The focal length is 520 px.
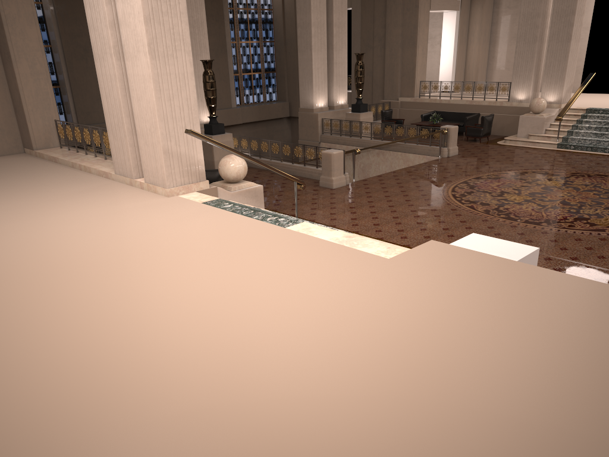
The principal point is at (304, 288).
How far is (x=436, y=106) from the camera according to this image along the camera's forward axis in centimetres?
1975

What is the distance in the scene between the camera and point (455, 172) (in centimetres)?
1313

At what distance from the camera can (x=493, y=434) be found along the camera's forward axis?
2.85m

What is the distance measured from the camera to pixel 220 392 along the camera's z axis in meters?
3.29

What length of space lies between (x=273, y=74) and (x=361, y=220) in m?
18.4

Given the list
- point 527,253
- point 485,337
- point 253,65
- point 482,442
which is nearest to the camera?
point 482,442

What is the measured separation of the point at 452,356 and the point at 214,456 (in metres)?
1.75

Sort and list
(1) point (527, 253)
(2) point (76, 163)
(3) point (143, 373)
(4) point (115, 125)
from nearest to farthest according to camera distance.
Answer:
(3) point (143, 373)
(1) point (527, 253)
(4) point (115, 125)
(2) point (76, 163)

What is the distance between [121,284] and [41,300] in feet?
2.26

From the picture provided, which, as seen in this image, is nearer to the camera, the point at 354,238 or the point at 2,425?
the point at 2,425

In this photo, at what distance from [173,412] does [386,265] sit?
107 inches

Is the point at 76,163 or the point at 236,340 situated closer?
the point at 236,340

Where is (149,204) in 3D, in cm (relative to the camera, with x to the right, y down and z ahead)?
(-222, -120, 752)

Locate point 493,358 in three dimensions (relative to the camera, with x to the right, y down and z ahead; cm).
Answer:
(128, 47, 354)

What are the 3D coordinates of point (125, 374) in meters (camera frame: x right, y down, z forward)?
(-1.20, 0.58, 3.51)

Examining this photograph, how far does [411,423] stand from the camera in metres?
2.96

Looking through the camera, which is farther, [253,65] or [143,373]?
[253,65]

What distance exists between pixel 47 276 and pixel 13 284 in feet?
0.99

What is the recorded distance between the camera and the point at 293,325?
4.06 meters

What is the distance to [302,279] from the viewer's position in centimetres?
487

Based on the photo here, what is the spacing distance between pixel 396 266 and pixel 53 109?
10047 millimetres

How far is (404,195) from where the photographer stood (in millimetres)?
11296

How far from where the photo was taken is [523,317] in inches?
160
